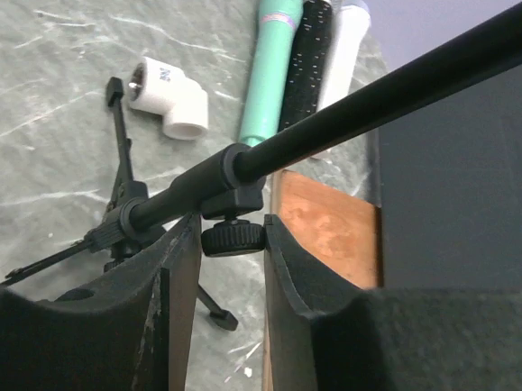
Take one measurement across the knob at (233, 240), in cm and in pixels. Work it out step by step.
Actual span ~ 1.2 cm
Endpoints: (231, 220), (235, 255)
Apparent span = sqrt((235 - 231)**2 + (255 - 220)**2) = 35 px
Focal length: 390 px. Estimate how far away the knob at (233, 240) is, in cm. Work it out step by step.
Depth = focal length * actual span / apparent span = 390 * 1.2 / 35 = 13.4 cm
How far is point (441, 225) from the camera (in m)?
0.367
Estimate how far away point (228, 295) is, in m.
0.297
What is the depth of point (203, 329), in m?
0.277
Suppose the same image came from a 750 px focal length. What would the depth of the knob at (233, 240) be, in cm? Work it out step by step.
Depth = focal length * actual span / apparent span = 750 * 1.2 / 35 = 25.7 cm
